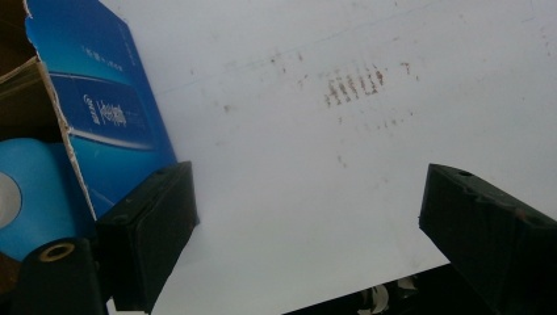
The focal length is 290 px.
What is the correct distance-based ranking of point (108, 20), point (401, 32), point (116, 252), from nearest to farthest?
1. point (116, 252)
2. point (108, 20)
3. point (401, 32)

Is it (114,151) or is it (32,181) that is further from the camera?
(114,151)

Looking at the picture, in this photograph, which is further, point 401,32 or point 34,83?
point 401,32

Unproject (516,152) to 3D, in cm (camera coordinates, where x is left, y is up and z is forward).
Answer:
(-28.2, 0.6, 33.5)

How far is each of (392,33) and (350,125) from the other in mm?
116

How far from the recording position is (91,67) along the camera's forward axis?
21.8cm

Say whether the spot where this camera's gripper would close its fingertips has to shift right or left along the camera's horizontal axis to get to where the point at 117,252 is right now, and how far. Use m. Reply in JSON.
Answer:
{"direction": "left", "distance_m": 0.046}

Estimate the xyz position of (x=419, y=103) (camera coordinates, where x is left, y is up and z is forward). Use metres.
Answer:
(-0.164, 0.064, 0.332)

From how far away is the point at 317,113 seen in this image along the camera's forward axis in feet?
1.091

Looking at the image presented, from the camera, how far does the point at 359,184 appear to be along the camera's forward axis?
338mm

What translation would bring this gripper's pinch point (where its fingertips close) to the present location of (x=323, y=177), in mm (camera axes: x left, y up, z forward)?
(-43, -16, 224)

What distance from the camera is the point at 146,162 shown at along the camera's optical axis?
0.259m

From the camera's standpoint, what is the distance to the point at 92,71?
0.219 meters

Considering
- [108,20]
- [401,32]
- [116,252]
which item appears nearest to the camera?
[116,252]

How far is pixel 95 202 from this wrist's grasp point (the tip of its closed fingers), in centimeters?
13.8

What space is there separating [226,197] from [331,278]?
0.527ft

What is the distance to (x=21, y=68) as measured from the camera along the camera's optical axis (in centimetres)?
16.8

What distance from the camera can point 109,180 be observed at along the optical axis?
196 mm

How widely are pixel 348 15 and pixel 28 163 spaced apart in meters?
0.325

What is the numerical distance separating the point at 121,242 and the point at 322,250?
1.006 feet

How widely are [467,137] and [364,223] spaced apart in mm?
158

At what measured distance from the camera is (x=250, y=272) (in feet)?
1.128

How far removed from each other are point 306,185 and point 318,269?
10.4 cm

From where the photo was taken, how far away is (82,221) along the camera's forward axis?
18.3cm

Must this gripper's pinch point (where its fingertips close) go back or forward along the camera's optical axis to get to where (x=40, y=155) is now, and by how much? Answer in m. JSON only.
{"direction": "forward", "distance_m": 0.060}

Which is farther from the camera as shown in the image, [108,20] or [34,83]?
[108,20]

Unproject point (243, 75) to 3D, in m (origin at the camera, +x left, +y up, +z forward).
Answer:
(0.041, 0.095, 0.330)
